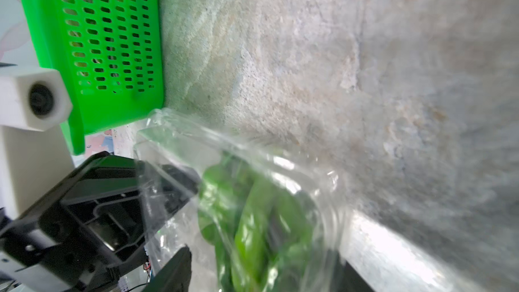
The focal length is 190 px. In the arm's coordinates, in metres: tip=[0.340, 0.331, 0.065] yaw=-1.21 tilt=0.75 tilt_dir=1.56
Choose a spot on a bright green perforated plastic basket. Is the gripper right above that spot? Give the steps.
Bright green perforated plastic basket: pixel (92, 18)
Spot straight below the gripper: (311, 214)
Error right in the picture: about -0.163 m
Error up in the picture: about 0.133 m
Picture right, in the arm's axes = (cos(yaw), sin(yaw)) = (cos(-1.21), sin(-1.21)) = (0.353, -0.936)
Picture up, in the arm's axes = (-sin(yaw), cos(yaw)) = (0.936, 0.353)
Move = error right * picture right + error up * picture up = -0.163 * (0.353, -0.936) + 0.133 * (0.936, 0.353) = (0.067, 0.200) m
New position = tip + move = (0.340, 0.331) + (0.067, 0.200) = (0.407, 0.531) m
Distance to move = sqrt(0.067^2 + 0.200^2) = 0.211 m
Lined up (within 0.02 m)? 0.211 >= 0.02, so no
